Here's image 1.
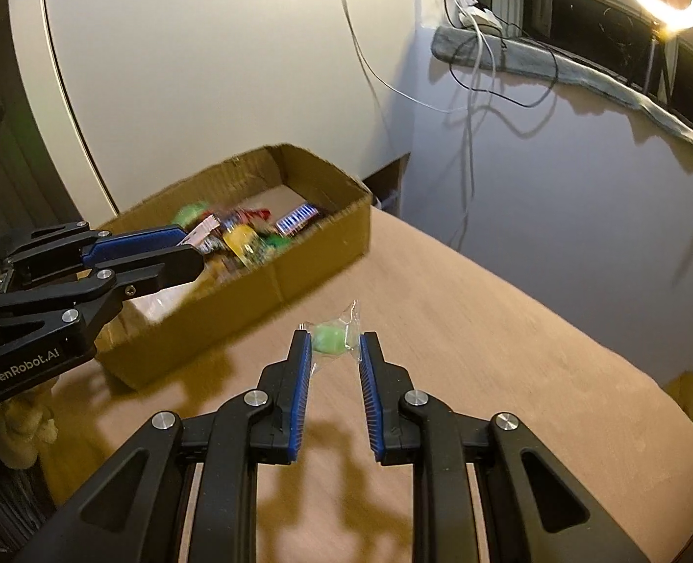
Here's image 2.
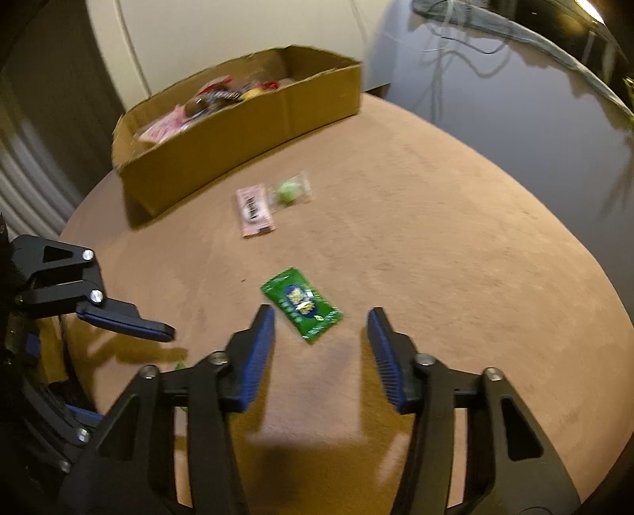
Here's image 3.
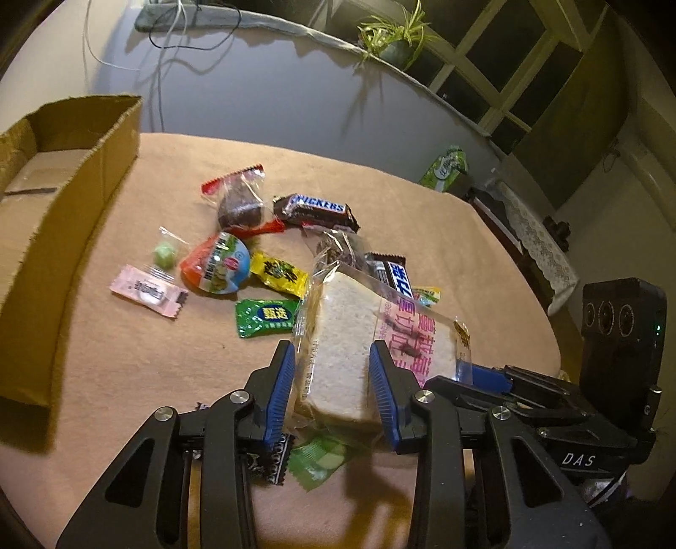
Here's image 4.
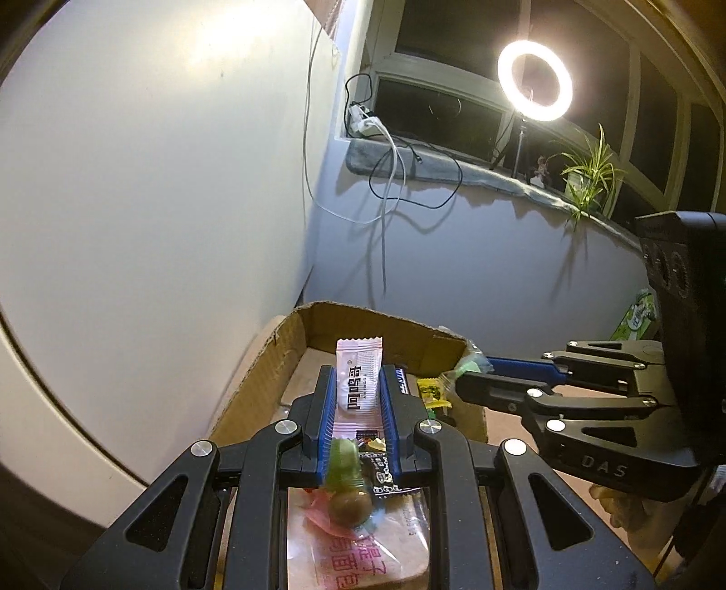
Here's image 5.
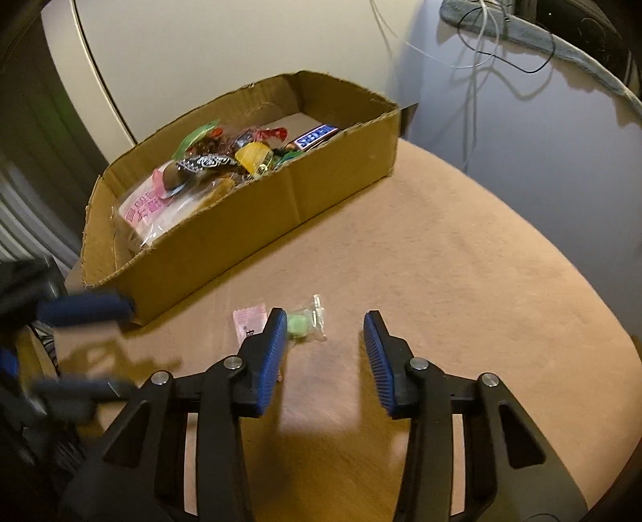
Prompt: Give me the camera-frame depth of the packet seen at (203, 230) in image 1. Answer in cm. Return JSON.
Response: {"value_cm": 23.3}

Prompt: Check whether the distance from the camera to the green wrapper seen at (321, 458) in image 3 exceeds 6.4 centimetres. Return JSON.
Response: {"value": true}

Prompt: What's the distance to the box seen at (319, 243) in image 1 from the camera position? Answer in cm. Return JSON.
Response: {"value_cm": 22.5}

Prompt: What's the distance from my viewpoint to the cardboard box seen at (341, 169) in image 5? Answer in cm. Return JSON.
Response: {"value_cm": 15.7}

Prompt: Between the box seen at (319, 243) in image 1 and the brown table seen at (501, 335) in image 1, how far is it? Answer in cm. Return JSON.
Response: {"value_cm": 16.3}

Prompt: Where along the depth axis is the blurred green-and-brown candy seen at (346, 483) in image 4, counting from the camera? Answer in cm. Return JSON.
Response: {"value_cm": 13.2}

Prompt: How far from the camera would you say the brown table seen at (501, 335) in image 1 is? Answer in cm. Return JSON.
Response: {"value_cm": 22.0}

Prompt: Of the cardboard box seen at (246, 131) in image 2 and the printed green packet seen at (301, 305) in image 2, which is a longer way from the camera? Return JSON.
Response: {"value": "cardboard box"}

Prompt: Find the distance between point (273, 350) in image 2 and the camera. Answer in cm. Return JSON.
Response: {"value_cm": 12.8}

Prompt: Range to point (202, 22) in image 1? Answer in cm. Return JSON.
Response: {"value_cm": 21.7}

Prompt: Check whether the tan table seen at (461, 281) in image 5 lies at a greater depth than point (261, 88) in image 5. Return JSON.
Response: {"value": false}

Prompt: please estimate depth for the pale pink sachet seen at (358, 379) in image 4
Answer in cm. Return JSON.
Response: {"value_cm": 11.6}

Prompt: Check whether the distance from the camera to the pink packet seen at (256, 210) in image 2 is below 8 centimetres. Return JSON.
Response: {"value": false}

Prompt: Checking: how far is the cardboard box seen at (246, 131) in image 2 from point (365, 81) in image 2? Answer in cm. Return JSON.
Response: {"value_cm": 52.4}

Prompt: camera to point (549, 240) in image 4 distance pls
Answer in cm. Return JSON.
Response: {"value_cm": 60.7}

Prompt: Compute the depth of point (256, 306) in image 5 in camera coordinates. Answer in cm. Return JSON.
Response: {"value_cm": 14.9}

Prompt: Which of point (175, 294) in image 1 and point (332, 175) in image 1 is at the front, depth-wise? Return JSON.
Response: {"value": "point (175, 294) in image 1"}

